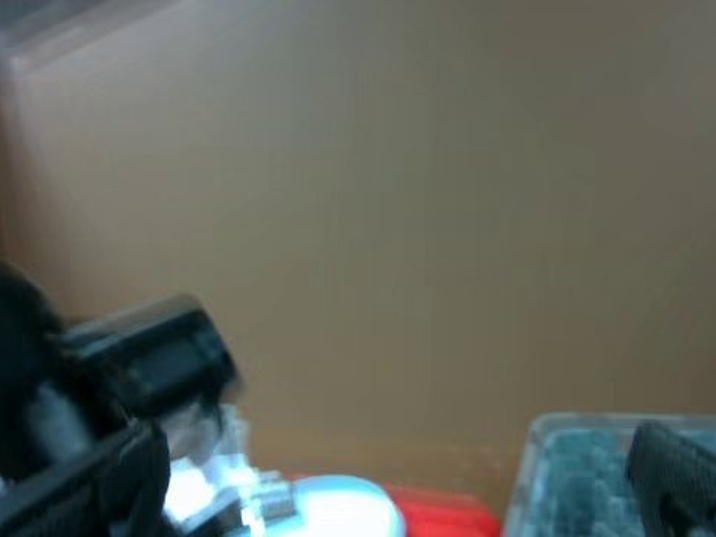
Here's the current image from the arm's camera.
### Is it the case that pixel (70,121) is closer to the camera than pixel (573,451)? Answer yes or no.
no

### Checking: how far is pixel (495,26) from pixel (573,451)?
~48.7 centimeters

### Estimate depth: pixel (495,26).
~56.8 centimeters

### Please determine how far apart pixel (245,430) and pixel (41,512) are.
~80.4 centimeters

### How far does pixel (394,221) lie from the point of view of this shot?
~65.7 centimeters

### Figure out whether pixel (41,512) or pixel (245,430) is nearer the camera.
pixel (41,512)

### Checking: how far is pixel (394,221) from pixel (45,188)?
~71.7 centimeters

### What distance separates pixel (45,188) from the camera?
~96.6 centimeters

